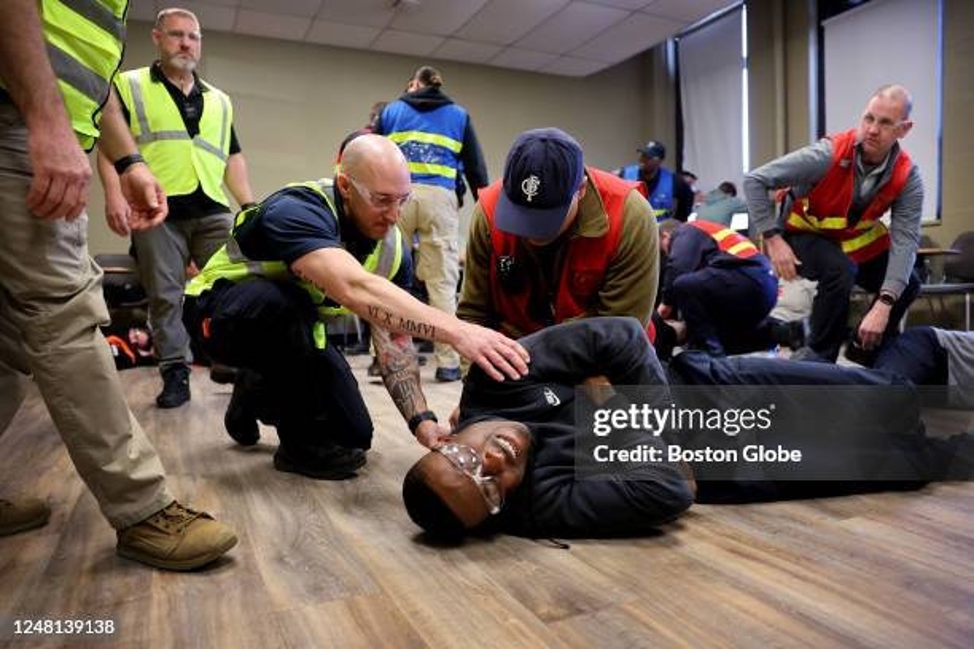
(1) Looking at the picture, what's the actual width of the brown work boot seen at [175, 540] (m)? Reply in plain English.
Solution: I'd estimate 0.13 m.
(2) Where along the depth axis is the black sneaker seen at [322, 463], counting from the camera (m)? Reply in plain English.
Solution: Roughly 2.40 m.
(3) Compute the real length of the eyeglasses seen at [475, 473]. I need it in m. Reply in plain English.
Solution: Estimated 0.17 m.
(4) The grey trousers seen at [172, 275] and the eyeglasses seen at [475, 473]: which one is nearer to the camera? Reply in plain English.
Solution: The eyeglasses, I think.
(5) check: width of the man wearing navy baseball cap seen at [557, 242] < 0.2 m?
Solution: no
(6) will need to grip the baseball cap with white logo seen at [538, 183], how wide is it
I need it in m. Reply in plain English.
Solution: Somewhere near 0.17 m.
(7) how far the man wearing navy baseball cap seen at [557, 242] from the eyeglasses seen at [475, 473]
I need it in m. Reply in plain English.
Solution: My estimate is 0.71 m.
